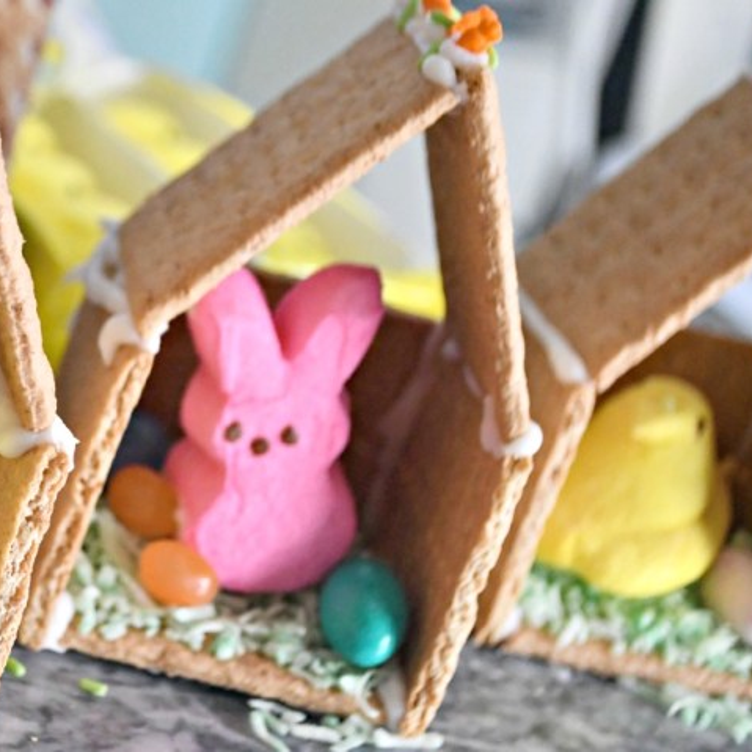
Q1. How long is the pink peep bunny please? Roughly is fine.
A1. 0.05 m

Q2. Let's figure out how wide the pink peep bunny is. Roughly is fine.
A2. 0.03 m

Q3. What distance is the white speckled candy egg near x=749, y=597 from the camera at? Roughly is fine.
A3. 0.39 m

